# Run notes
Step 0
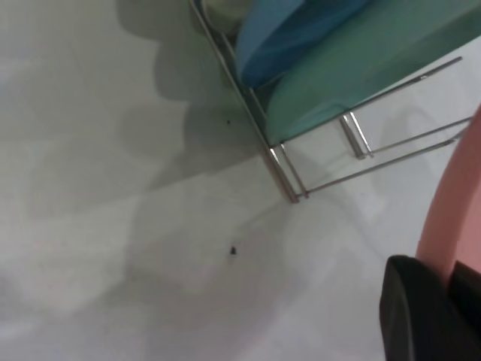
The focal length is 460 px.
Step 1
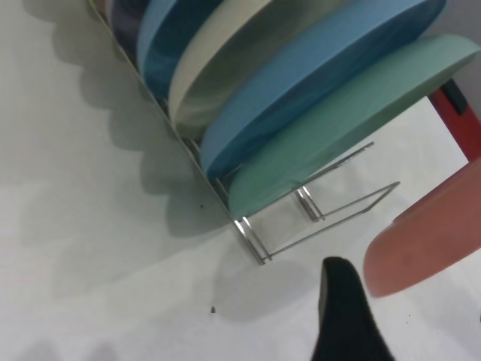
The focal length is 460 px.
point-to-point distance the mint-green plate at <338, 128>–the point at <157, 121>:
17.3 cm
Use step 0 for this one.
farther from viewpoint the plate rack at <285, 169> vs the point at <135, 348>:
the plate rack at <285, 169>
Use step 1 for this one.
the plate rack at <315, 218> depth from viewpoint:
42.8 cm
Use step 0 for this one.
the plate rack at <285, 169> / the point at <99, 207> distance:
12.8 cm
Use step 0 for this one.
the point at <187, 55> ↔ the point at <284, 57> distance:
7.0 cm
